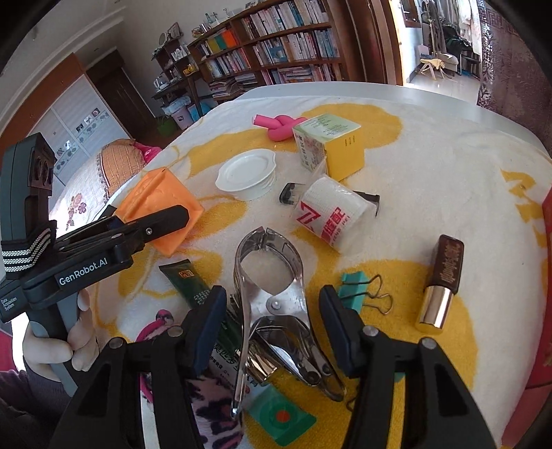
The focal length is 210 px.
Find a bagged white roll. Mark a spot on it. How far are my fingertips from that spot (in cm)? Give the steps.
Where the fingertips would meet: at (273, 294), depth ≈ 12.9 cm
Bagged white roll: at (331, 218), depth ≈ 11.7 cm
Forward = object depth − fingertip depth = 11.7 − 12.9 = -1.2 cm
Right of the fingertips ≈ 3.3 cm
Down from the fingertips ≈ -4.7 cm
Distance = √(forward² + right² + down²) = √((-1.2)² + 3.3² + (-4.7)²) = 5.9 cm
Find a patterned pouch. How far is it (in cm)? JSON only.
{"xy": [214, 408], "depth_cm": 8.1}
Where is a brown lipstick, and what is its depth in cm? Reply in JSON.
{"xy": [442, 280], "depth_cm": 8.7}
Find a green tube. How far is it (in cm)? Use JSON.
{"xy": [193, 283], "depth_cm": 14.4}
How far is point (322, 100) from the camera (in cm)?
30.7
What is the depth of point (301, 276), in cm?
12.4
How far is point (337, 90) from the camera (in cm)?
33.5
